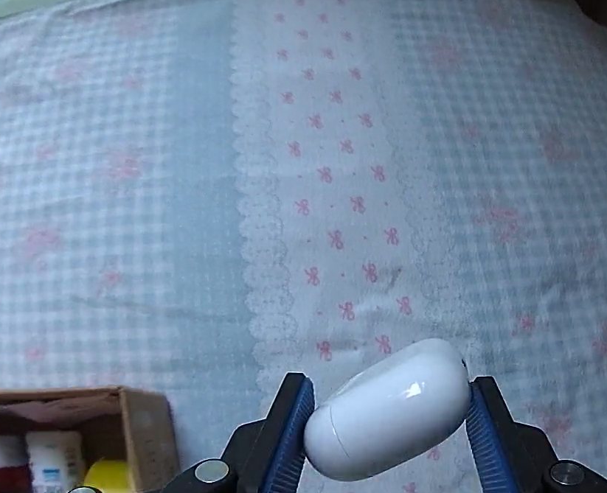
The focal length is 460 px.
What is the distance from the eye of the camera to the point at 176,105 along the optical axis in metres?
0.43

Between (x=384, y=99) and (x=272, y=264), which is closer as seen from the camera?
(x=272, y=264)

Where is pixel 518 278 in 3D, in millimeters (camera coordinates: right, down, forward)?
(191, 27, 375)

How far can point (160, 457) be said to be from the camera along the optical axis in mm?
273

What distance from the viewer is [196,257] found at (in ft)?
1.24

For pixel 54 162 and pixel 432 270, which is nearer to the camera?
pixel 432 270

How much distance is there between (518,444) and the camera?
0.08m

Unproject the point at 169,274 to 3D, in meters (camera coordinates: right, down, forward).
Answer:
(-0.114, 0.022, 0.372)

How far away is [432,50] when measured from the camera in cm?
47.3

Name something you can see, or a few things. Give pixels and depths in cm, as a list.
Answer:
- smooth white oval case [388,418]: 9.2 cm
- cardboard box [144,432]: 26.0 cm

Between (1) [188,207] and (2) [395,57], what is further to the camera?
(2) [395,57]

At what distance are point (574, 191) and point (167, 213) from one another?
39.6 cm

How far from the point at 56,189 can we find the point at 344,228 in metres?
0.28

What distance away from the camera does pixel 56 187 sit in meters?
0.40

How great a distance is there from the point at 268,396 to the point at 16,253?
0.907 ft

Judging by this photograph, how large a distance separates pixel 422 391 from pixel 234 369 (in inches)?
10.78

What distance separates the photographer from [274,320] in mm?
362

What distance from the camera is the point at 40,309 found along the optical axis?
358mm
